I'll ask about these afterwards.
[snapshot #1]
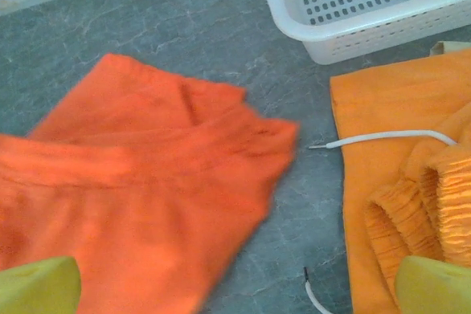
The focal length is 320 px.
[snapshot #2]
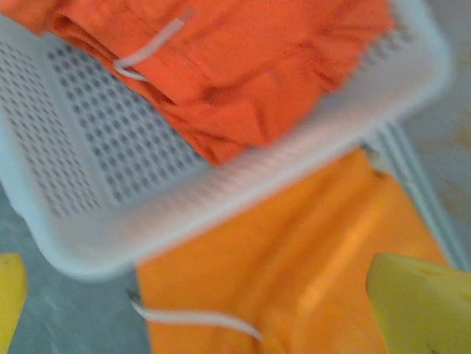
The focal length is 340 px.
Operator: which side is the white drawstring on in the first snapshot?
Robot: right
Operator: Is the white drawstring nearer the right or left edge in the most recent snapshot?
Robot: left
